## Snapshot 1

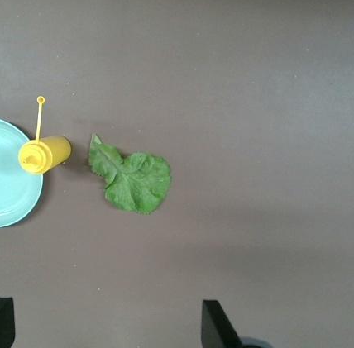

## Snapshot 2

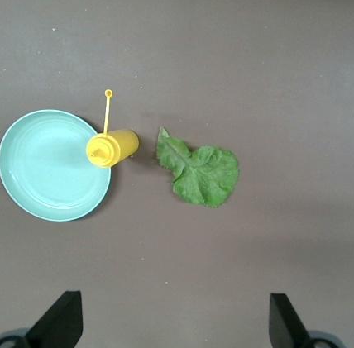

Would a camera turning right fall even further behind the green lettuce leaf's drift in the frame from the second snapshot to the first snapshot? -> Yes.
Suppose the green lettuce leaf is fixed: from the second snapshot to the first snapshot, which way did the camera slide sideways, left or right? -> Right.
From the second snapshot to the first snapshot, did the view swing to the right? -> Yes.
